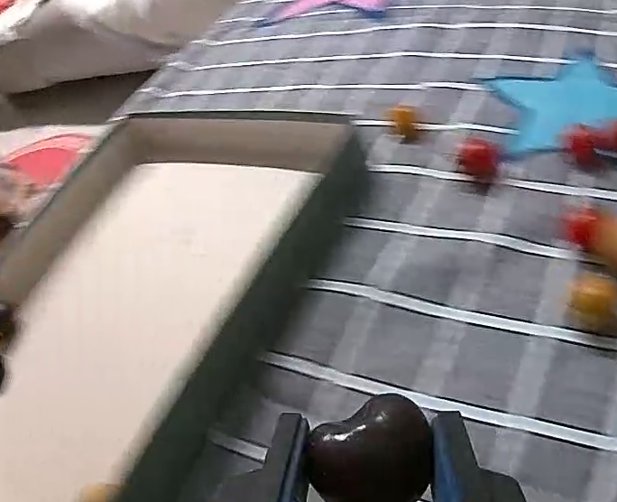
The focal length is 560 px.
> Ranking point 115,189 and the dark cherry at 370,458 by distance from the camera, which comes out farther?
Looks like point 115,189.
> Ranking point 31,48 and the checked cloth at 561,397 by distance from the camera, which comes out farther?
Looks like point 31,48.
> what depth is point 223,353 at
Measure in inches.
Roughly 8.9 in from the viewpoint.
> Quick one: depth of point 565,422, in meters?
0.181 m, roughly.
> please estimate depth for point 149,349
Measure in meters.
It's about 0.275 m away.
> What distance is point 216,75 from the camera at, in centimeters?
Approximately 47.5 cm.
